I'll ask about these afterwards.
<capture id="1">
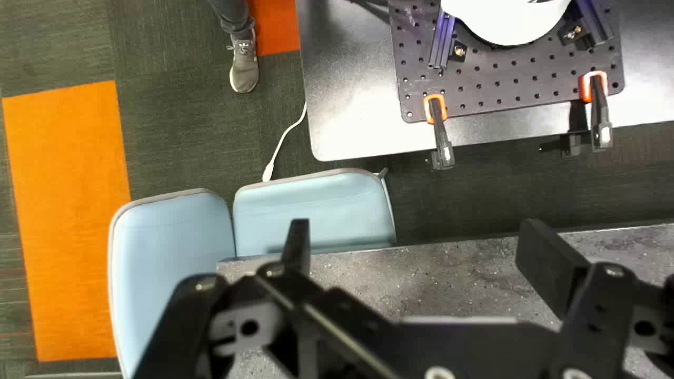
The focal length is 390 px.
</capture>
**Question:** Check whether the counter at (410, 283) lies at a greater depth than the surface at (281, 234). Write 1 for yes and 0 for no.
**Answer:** 0

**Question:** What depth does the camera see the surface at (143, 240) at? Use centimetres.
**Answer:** 74.1 centimetres.

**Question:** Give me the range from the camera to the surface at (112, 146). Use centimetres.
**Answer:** 170.4 centimetres.

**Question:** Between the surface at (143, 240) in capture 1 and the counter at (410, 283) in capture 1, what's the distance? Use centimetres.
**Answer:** 50.9 centimetres.

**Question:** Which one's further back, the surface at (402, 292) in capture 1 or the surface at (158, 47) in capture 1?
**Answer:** The surface at (158, 47) in capture 1.

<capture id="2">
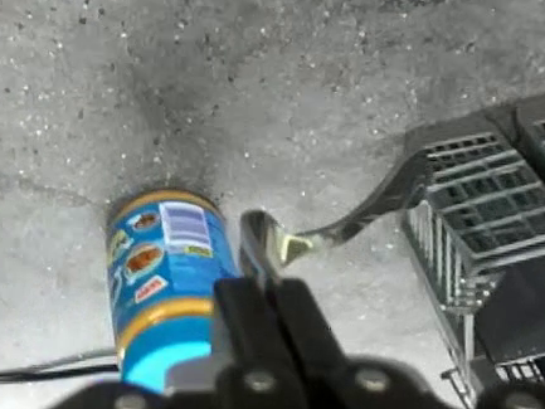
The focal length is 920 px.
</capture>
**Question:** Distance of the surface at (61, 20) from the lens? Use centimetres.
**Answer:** 47.1 centimetres.

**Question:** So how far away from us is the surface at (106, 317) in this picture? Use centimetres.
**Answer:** 59.9 centimetres.

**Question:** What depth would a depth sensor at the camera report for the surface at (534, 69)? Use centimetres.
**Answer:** 55.7 centimetres.

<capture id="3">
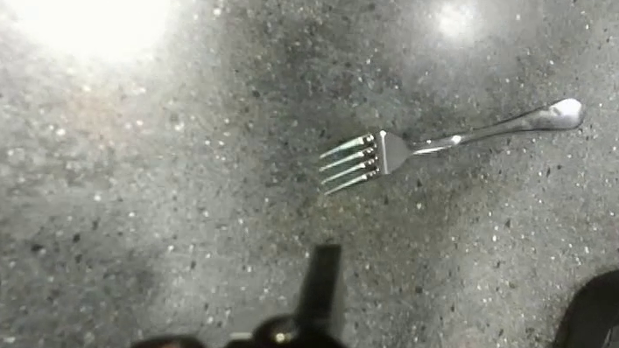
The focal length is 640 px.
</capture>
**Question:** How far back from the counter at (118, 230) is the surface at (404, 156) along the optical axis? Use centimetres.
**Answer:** 5.0 centimetres.

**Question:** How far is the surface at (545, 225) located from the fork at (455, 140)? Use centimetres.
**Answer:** 9.3 centimetres.

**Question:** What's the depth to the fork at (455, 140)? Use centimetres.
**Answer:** 36.8 centimetres.

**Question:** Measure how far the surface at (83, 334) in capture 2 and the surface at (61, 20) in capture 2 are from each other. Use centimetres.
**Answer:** 22.7 centimetres.

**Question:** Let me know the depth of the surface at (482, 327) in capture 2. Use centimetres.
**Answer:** 51.8 centimetres.

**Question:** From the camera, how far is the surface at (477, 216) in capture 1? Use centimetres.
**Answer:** 148.0 centimetres.

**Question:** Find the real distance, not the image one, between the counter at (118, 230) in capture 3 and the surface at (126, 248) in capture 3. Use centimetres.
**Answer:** 0.9 centimetres.

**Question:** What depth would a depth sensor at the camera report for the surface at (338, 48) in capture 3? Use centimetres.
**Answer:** 33.4 centimetres.

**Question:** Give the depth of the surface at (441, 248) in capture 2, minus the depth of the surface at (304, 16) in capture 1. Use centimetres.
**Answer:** -8.4 centimetres.

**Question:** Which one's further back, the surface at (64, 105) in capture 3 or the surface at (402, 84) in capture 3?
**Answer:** The surface at (402, 84) in capture 3.

